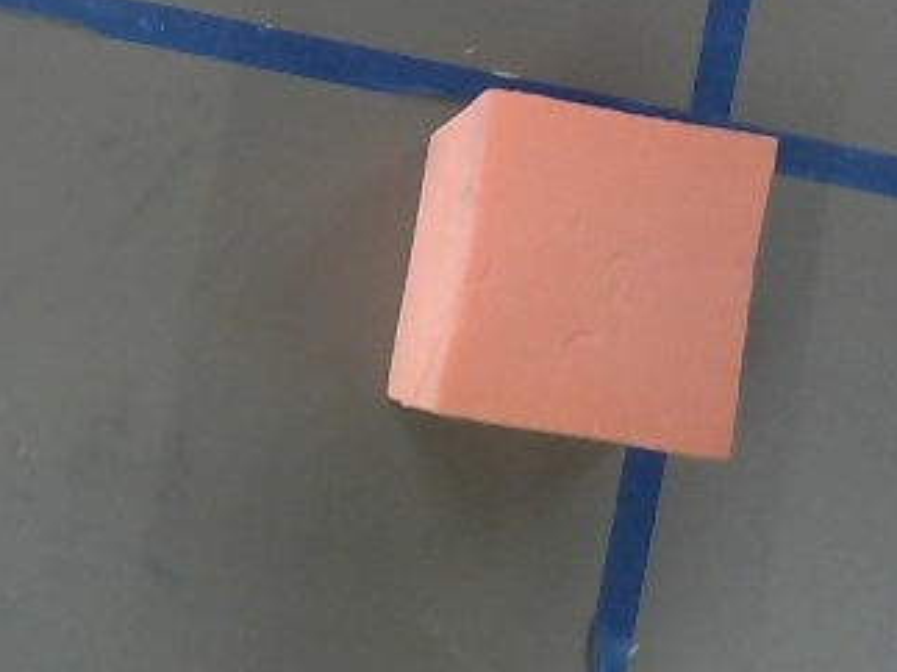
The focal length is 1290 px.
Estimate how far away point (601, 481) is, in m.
0.303
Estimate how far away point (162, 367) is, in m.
0.298
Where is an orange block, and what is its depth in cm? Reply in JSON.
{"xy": [579, 287], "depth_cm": 24.4}
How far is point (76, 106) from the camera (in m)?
0.296
